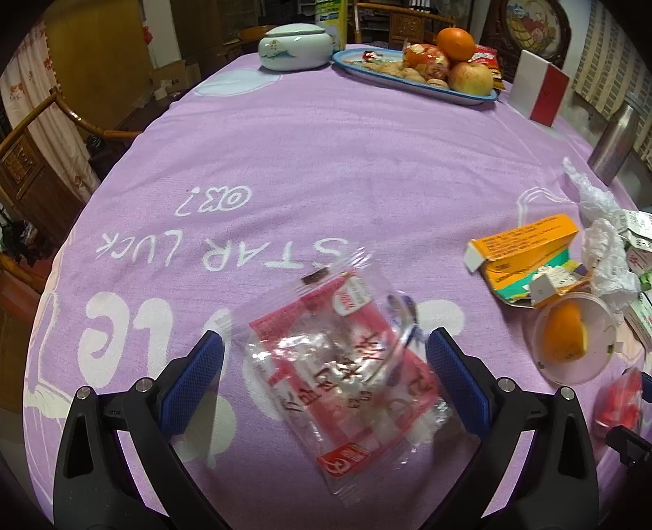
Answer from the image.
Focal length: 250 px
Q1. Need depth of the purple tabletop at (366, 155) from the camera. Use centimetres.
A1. Roughly 19.3 centimetres.

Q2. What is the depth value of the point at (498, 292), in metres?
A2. Approximately 0.121 metres.

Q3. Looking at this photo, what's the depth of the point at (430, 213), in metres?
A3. 0.159 metres from the camera.

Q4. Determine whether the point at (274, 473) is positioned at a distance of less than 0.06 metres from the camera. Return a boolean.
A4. false

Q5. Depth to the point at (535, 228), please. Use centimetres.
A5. Looks like 13.0 centimetres.

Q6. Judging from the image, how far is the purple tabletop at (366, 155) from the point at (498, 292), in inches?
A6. It's about 5.7 inches.

